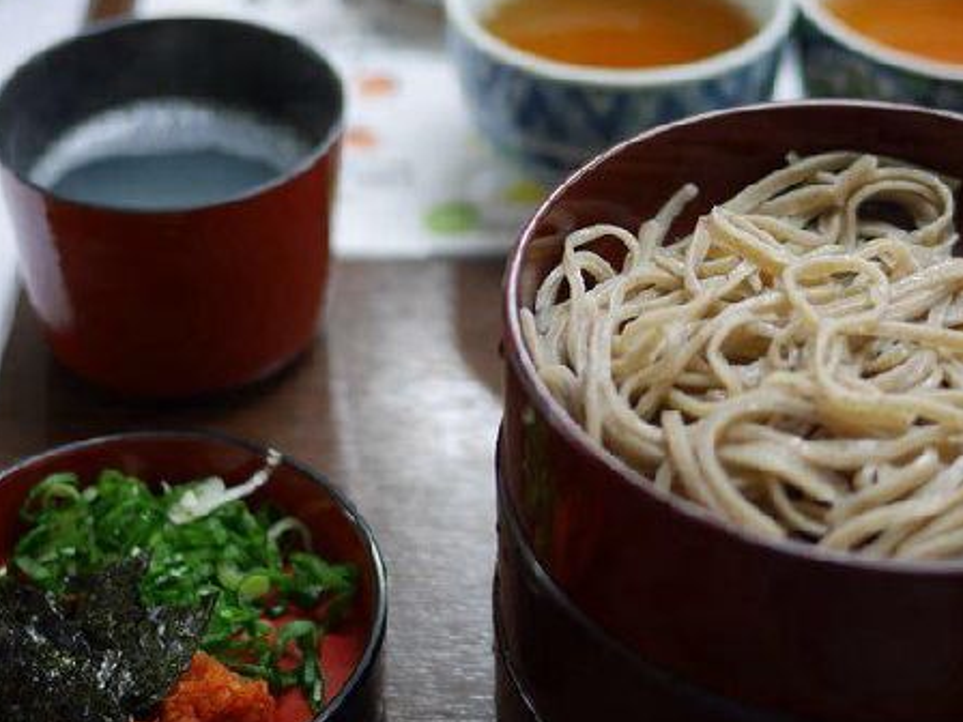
Query: Give the depth of the chopped green onion near (190, 564) relative to the camera.
Result: 0.61 m.
